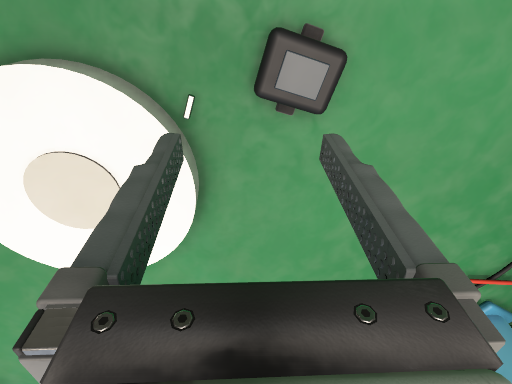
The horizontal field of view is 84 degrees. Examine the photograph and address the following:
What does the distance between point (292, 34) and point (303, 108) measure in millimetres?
74

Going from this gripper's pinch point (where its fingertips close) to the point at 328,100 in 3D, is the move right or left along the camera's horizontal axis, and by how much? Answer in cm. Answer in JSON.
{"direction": "right", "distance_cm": 8.1}

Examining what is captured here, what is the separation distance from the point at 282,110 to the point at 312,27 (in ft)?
0.283

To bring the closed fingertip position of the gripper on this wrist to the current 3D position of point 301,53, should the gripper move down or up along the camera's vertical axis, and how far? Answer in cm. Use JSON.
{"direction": "up", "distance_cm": 11.1}

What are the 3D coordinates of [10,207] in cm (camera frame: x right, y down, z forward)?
(-29.5, 1.9, 33.9)

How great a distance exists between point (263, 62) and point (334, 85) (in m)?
0.079

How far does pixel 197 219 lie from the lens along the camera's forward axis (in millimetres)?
411

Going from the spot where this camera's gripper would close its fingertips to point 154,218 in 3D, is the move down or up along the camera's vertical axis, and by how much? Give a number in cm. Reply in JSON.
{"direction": "down", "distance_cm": 3.7}

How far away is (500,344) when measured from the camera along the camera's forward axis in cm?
6.5

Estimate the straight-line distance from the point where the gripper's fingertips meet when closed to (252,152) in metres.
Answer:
0.194

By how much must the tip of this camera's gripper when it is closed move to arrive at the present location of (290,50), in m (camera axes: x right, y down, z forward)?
(0.036, -0.113, 0.112)

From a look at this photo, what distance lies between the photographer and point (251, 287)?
6.2cm

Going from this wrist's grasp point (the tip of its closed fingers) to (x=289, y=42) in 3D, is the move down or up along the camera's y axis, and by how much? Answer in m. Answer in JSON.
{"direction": "up", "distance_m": 0.118}

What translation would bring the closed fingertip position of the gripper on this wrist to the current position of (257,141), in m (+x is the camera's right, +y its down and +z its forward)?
(0.004, -0.036, 0.185)

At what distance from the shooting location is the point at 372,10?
0.929ft

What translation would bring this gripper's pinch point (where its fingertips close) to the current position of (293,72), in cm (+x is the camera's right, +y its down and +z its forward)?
(4.0, -9.5, 12.0)

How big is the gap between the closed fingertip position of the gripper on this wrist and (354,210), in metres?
0.073

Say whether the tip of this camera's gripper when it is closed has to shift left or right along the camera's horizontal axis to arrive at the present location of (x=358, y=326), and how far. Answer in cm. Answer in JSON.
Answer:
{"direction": "right", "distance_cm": 2.2}

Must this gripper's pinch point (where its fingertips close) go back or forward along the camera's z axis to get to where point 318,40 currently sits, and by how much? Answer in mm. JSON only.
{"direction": "forward", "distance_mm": 121}

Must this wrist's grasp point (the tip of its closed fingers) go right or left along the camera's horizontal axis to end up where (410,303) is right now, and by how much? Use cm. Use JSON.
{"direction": "right", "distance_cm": 3.5}
